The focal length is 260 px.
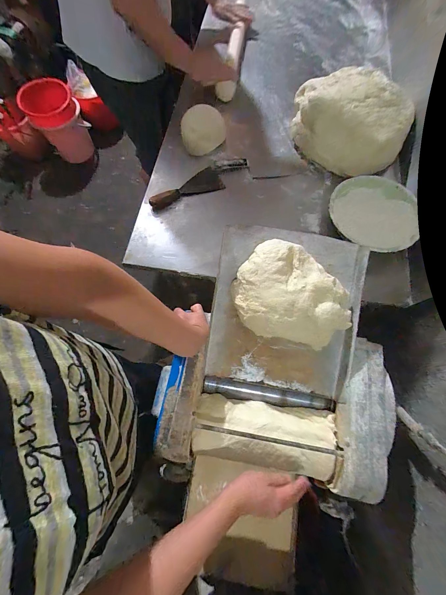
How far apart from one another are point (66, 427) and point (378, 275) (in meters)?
0.652

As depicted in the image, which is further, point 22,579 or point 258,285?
point 258,285

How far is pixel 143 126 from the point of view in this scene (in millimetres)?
1189

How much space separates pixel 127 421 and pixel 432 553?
59.6 centimetres

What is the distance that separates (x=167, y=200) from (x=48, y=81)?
46.12 inches

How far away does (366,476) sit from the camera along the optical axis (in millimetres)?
443

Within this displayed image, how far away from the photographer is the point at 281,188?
69.4 cm

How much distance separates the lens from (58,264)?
28.5cm

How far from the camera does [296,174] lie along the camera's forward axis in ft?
2.331

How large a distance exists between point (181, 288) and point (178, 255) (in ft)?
0.980

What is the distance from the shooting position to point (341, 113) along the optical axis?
65.0 centimetres

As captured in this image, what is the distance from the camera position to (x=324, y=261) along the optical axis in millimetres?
559

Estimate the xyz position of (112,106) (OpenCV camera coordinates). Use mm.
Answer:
(-475, -824, 1102)

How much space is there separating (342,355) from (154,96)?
113.8 centimetres

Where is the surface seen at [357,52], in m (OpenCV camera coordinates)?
(0.457, -0.831, 0.868)

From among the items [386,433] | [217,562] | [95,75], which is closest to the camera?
[386,433]

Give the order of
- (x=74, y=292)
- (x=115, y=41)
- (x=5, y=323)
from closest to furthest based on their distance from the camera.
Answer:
(x=5, y=323), (x=74, y=292), (x=115, y=41)

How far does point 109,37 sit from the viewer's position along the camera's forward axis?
0.833 m

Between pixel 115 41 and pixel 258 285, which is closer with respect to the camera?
pixel 258 285

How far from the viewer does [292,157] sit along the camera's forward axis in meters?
0.733

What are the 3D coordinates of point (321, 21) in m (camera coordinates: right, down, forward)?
(0.353, -0.984, 0.912)

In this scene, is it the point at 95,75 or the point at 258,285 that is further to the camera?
the point at 95,75

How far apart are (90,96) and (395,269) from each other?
1.824 m
